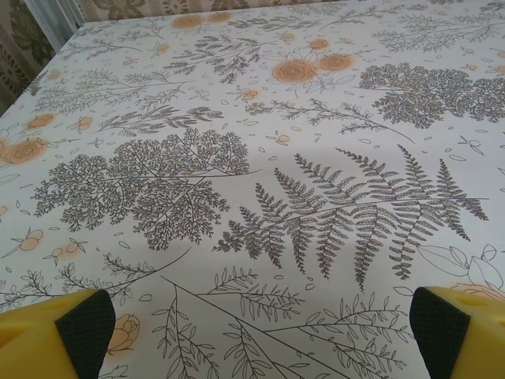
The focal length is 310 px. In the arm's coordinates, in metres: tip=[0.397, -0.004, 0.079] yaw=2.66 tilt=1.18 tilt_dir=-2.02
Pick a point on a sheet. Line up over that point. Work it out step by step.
Sheet: at (260, 174)
Spot straight below the gripper: (272, 355)
Gap right in the picture ≈ -0.003 m
Gap up in the picture ≈ 0.112 m
Picture right, in the arm's axes = (cos(yaw), sin(yaw)) = (cos(2.66), sin(2.66)) = (-0.886, 0.463)
Picture up, in the arm's axes = (-sin(yaw), cos(yaw)) = (-0.463, -0.886)
Move = gap right × picture right + gap up × picture up = -0.003 × (-0.886, 0.463) + 0.112 × (-0.463, -0.886) = (-0.049, -0.101) m
Target = tip + move = (0.397, -0.004) + (-0.049, -0.101) = (0.348, -0.105) m
Length of the move = √((-0.049)² + (-0.101)²) = 0.112 m
Already lined up (within 0.02 m)? 0.112 ≥ 0.02, so no
